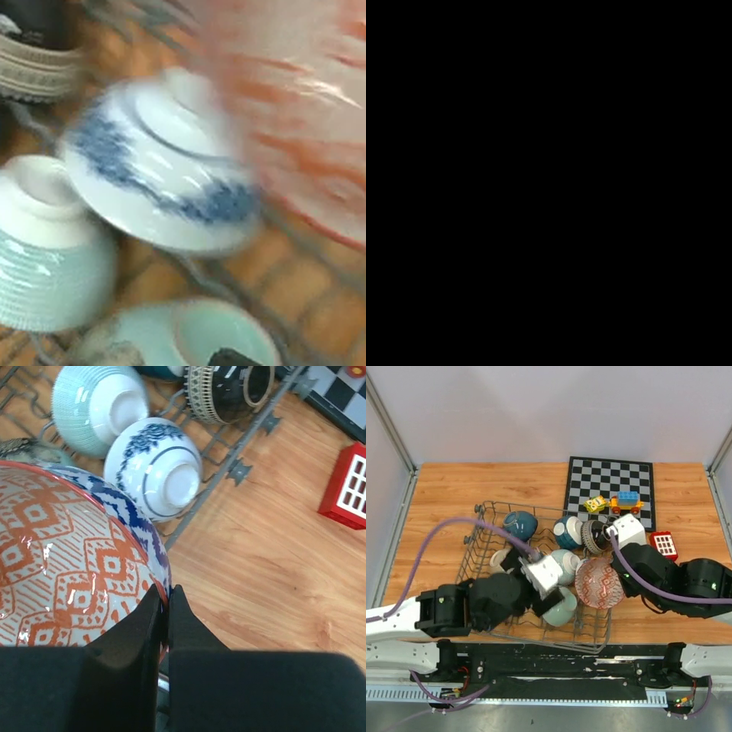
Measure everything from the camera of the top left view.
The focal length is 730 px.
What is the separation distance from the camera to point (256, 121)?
203mm

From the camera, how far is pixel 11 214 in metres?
0.370

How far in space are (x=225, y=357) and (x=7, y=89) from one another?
0.315m

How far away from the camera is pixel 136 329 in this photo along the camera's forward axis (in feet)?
1.099

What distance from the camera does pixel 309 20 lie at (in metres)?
0.220

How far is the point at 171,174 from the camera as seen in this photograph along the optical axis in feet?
1.215

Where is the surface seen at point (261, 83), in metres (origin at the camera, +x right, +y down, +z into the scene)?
(0.019, -0.026, 0.209)

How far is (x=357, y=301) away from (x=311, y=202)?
0.809ft

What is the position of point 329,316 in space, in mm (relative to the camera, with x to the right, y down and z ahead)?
(78, 74, 425)

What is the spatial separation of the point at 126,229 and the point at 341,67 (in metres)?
0.175

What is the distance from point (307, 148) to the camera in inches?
8.21

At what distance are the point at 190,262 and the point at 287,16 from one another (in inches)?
9.60

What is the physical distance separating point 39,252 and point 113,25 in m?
0.219

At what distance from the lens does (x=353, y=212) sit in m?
0.199

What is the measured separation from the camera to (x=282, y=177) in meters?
0.197

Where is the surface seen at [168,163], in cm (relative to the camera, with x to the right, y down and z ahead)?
(-0.9, -0.9, 37.1)

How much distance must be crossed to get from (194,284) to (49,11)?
0.185 m

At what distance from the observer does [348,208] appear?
199 mm
